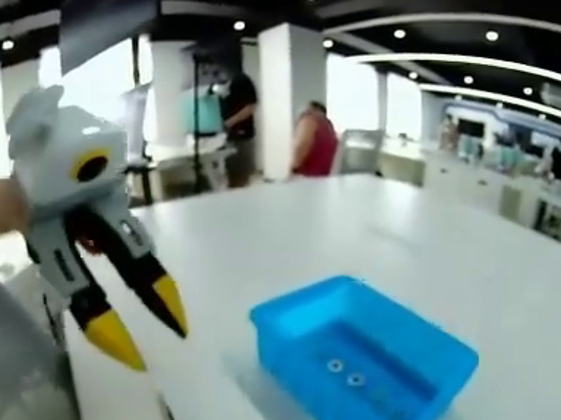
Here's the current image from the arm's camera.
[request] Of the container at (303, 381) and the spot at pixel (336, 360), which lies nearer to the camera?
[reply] The container at (303, 381).
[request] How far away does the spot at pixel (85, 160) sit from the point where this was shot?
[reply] 166 millimeters.
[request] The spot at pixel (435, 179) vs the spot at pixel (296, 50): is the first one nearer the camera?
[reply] Yep.
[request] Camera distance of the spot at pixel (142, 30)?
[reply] 711 millimeters.
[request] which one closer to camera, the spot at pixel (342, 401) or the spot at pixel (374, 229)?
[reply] The spot at pixel (342, 401).
